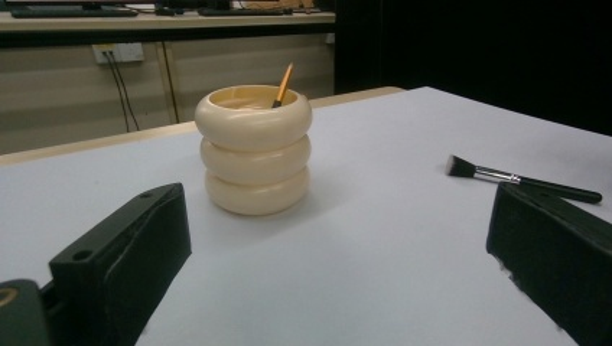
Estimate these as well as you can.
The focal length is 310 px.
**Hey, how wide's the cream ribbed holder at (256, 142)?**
I'd estimate 9 cm.

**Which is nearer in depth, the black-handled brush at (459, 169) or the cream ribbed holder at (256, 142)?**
The cream ribbed holder is nearer.

